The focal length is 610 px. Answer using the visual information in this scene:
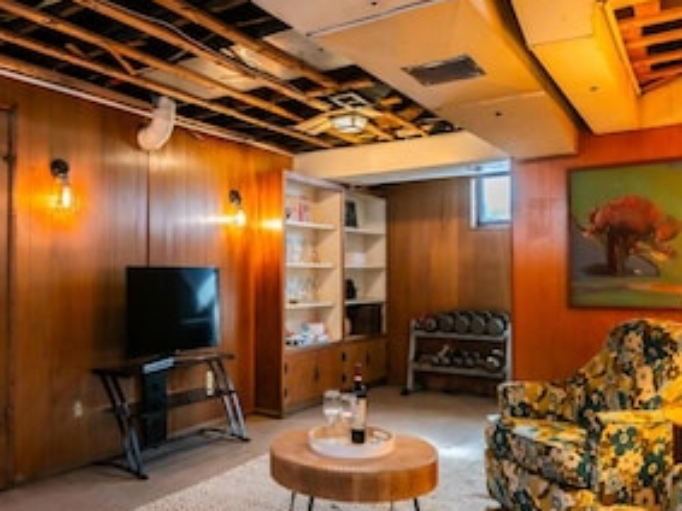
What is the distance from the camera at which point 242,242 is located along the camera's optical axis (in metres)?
5.53

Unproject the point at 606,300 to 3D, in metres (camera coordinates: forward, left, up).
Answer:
(4.54, -1.76, -0.33)

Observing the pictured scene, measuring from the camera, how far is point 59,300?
3793 mm

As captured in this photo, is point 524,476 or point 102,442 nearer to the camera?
point 524,476

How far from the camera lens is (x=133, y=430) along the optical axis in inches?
155

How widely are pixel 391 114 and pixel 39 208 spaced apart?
2.73 meters

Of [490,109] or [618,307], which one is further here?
[618,307]

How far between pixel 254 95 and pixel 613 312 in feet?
9.48

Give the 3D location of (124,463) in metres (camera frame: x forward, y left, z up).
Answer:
(3.95, 1.51, -1.45)

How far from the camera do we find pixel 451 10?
2.43 m

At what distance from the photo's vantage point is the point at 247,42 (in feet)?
10.5

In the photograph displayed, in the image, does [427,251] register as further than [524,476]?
Yes

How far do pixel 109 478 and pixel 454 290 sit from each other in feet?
15.3

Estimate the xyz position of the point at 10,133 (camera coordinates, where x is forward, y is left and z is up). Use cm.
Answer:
(352, 203, 74)

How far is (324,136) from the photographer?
223 inches

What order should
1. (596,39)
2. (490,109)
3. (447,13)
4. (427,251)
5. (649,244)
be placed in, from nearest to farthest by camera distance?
(447,13)
(596,39)
(490,109)
(649,244)
(427,251)

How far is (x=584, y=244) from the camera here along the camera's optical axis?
4634 millimetres

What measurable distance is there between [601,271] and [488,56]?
2.22 metres

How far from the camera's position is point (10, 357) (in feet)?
11.3

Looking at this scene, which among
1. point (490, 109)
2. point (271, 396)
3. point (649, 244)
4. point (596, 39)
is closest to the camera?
point (596, 39)

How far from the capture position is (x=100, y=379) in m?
4.02

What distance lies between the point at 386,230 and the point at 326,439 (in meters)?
4.97

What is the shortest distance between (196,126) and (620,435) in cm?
365
